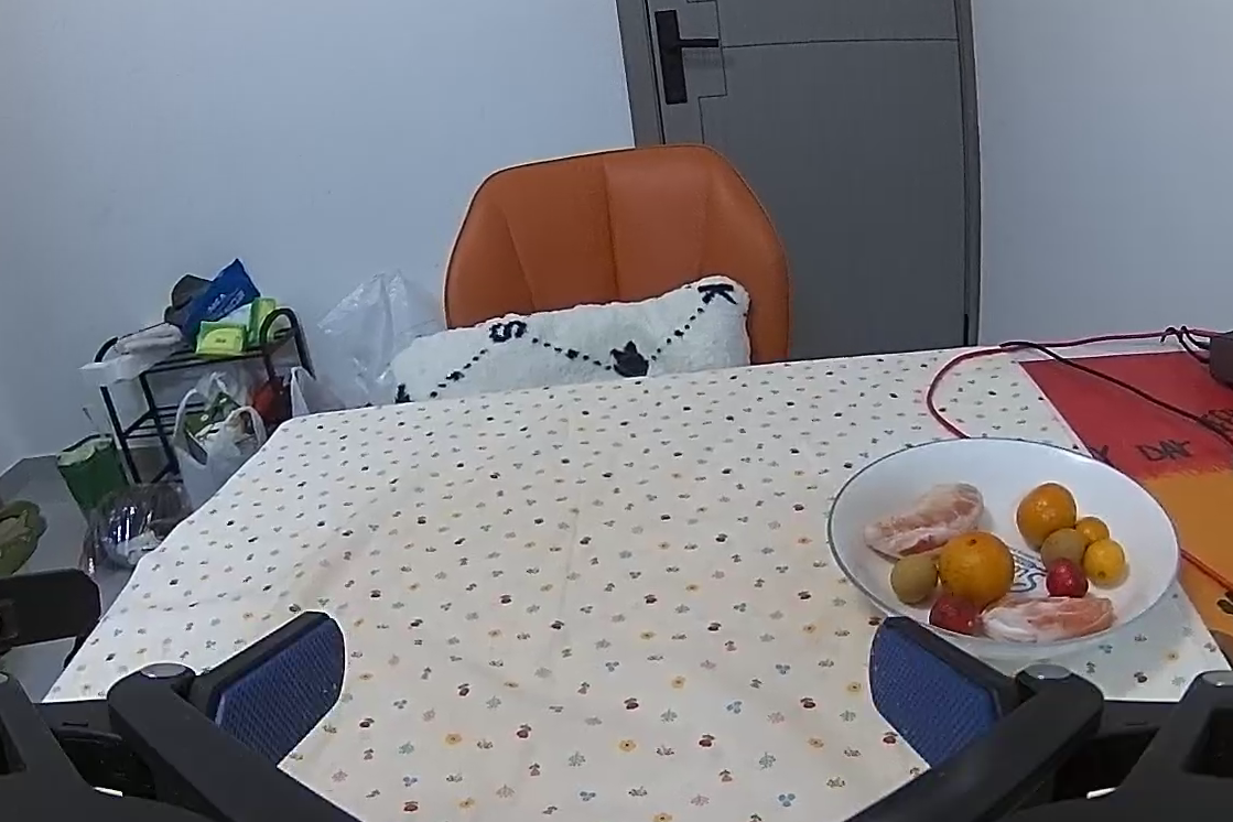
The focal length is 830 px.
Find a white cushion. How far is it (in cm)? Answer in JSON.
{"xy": [687, 331], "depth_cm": 107.3}
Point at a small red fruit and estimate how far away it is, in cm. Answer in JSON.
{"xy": [1066, 580], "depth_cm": 38.6}
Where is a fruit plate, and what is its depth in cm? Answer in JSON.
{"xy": [1005, 469], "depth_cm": 48.8}
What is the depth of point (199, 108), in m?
1.963
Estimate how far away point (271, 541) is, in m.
0.583
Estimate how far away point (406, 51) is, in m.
1.892
